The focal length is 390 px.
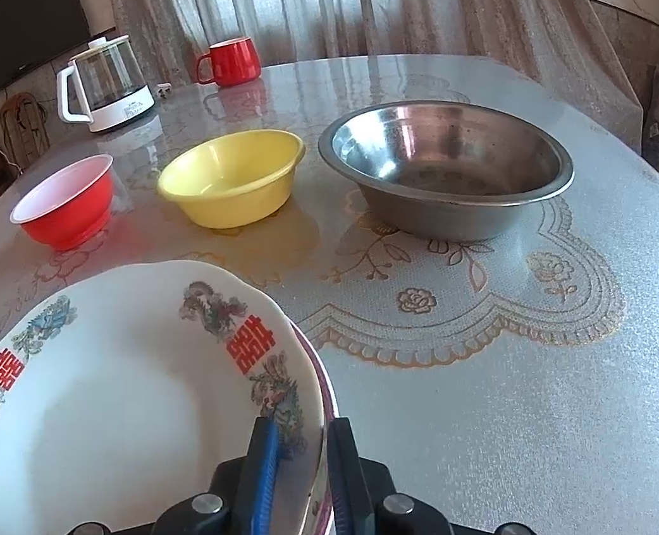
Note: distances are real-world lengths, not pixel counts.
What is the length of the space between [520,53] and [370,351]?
1692 mm

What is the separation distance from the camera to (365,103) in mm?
478

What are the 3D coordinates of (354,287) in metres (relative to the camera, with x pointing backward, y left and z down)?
(-0.223, -0.014, 0.011)

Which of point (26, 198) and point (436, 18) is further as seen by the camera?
point (436, 18)

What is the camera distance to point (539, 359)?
173 millimetres

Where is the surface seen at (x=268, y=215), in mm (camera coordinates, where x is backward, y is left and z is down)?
(-291, 46, -40)

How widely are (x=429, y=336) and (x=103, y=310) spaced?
0.571 ft

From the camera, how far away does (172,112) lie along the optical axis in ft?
1.946

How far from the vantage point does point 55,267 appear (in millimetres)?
287

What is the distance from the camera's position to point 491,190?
10.97 inches

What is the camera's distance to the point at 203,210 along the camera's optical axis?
0.260 meters

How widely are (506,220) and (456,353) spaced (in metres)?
0.094

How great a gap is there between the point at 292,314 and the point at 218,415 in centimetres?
7.5

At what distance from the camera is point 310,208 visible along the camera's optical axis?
0.293 m

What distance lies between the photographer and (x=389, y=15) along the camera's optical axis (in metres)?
1.493

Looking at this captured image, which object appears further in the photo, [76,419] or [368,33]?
[368,33]

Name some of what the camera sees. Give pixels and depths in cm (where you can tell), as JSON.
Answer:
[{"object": "glass kettle", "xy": [107, 84]}, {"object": "round table", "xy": [563, 453], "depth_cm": 13.4}, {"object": "red mug", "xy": [232, 61], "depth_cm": 62.5}]

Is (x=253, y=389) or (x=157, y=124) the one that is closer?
(x=253, y=389)
